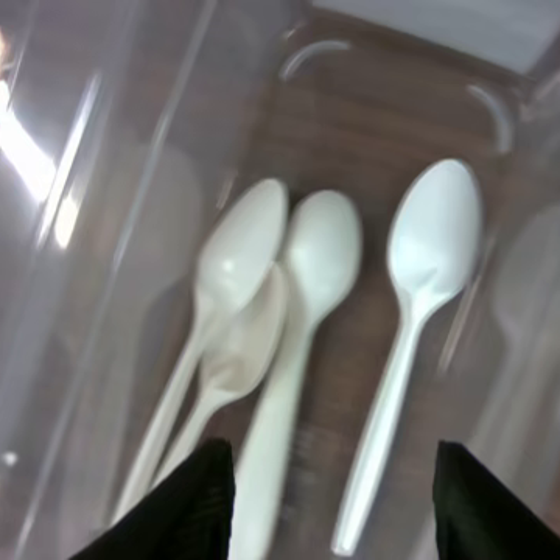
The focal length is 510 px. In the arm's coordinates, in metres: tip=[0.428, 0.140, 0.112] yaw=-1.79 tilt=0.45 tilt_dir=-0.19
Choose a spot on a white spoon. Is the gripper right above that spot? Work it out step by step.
White spoon: at (433, 254)
Going straight down, the gripper lands at: (338, 365)
Gap right in the picture ≈ 0.038 m
Gap up in the picture ≈ 0.047 m
Picture right, in the arm's axes = (cos(yaw), sin(yaw)) = (cos(-1.79), sin(-1.79)) = (-0.217, -0.976)
Picture up, in the arm's axes = (-sin(yaw), cos(yaw)) = (0.976, -0.217)
Move = gap right × picture right + gap up × picture up = 0.038 × (-0.217, -0.976) + 0.047 × (0.976, -0.217) = (0.038, -0.047) m
New position = tip + move = (0.428, 0.140) + (0.038, -0.047) = (0.466, 0.093) m
Length of the move = √(0.038² + (-0.047)²) = 0.060 m
Lined up (within 0.02 m)? 0.060 ≥ 0.02, so no
